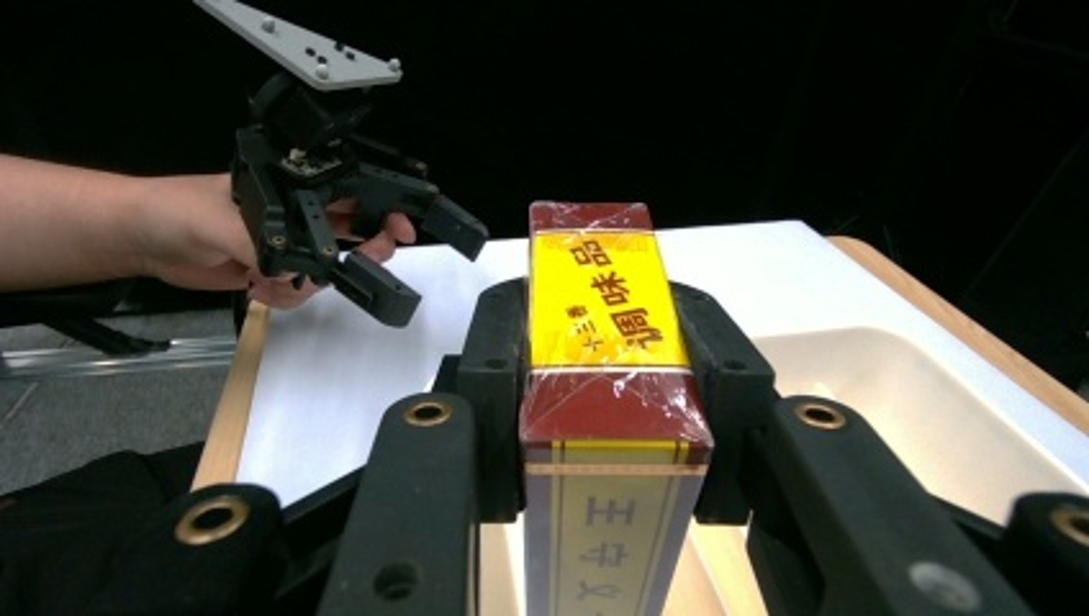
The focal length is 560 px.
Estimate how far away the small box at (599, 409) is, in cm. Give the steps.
Actual size ≈ 2.4 cm
Endpoints: (520, 409), (702, 409)
Apparent size = 702 - 520 = 182 px
Distance = focal length × actual size / apparent size = 560 × 2.4 / 182 = 7.4 cm
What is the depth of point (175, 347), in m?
1.19
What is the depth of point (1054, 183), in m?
1.05
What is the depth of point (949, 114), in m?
1.23
